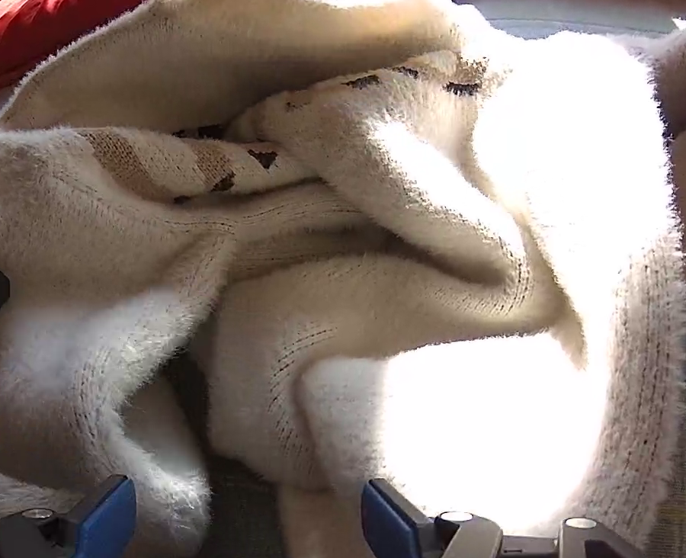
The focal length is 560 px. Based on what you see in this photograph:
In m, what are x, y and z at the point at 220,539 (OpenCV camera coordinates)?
(-0.053, 0.117, 0.231)

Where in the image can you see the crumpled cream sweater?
[386,231]

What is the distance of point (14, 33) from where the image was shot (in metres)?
0.811

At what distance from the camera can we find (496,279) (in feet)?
0.748

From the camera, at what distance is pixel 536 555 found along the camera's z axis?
83mm

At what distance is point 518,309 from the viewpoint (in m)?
0.220

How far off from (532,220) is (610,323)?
7.1 cm

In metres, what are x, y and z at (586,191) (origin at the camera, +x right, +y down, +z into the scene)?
(0.087, -0.033, 0.187)

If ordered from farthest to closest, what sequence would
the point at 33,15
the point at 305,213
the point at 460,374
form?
the point at 33,15
the point at 305,213
the point at 460,374

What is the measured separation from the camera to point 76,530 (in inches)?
3.30

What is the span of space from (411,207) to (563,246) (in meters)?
0.069

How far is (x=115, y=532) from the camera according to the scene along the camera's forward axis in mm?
99

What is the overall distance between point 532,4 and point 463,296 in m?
0.498

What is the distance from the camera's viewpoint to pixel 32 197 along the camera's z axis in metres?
0.200

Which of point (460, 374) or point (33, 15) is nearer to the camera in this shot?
point (460, 374)

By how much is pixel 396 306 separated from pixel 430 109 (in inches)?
3.67

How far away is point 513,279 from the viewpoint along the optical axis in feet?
0.732
